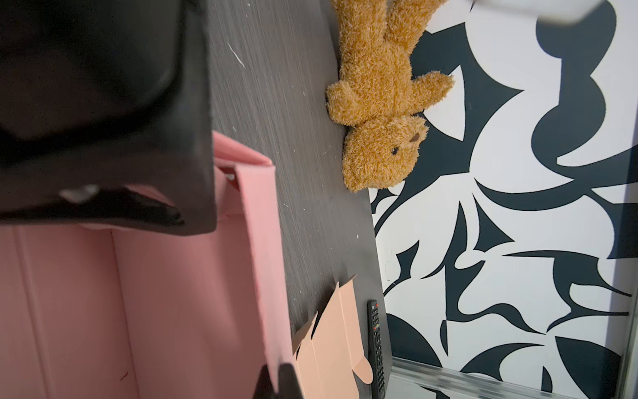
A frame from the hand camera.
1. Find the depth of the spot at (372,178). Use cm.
45.5 cm
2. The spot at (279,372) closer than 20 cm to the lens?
yes
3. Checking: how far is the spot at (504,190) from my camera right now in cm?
56.1 cm
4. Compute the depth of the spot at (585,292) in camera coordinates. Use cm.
56.8 cm
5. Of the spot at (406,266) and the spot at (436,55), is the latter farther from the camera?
no
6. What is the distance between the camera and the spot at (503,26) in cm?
49.1 cm
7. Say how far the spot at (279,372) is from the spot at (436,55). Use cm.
56.7 cm
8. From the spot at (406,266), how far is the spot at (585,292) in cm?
29.5 cm
